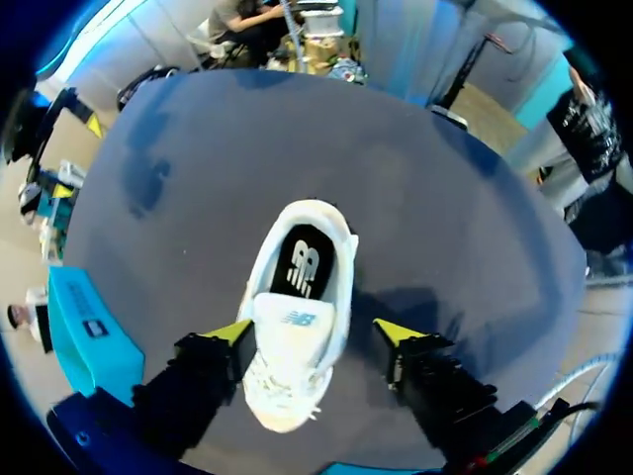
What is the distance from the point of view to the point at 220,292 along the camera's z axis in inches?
10.54

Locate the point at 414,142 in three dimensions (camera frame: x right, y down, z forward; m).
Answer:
(0.158, -0.159, 0.278)

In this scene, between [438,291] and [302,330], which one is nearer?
[302,330]

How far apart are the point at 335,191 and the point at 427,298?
0.19 metres

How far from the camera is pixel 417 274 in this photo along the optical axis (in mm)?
250

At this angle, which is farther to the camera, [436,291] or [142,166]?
[142,166]

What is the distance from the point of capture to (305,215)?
0.17 metres

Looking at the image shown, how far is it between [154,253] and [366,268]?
0.35 m

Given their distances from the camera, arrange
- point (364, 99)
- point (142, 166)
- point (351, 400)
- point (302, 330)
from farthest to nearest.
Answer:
point (142, 166)
point (364, 99)
point (351, 400)
point (302, 330)

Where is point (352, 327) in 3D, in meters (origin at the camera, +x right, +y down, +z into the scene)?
(0.048, 0.108, 0.248)

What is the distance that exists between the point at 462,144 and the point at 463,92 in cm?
176.4

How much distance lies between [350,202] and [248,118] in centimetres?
23.6

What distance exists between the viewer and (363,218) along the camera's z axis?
0.875 ft

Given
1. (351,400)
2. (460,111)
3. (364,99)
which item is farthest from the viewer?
(460,111)

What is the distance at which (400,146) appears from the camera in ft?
0.91

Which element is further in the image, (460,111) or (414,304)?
(460,111)

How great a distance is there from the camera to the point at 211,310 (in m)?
0.27

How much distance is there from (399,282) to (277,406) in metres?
0.21

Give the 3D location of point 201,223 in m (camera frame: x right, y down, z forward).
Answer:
(-0.174, -0.029, 0.286)

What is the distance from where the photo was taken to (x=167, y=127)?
1.096 ft

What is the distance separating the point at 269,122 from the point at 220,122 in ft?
0.34

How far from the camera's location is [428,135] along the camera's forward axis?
0.28m

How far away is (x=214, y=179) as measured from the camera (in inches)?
11.62
